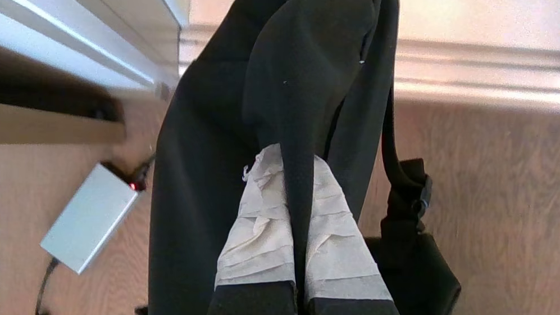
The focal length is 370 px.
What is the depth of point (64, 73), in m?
0.551
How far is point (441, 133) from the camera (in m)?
0.763
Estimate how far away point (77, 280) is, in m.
0.783
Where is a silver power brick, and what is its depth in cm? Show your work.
Location: (87, 217)
Edges: (59, 261), (120, 177)
Size in the image = sqrt((120 - 59)**2 + (261 - 177)**2) = 104 px
Physical size ~ 21.1 cm
Distance = focal length * physical size / size in the image = 370 * 21.1 / 104 = 75.1 cm
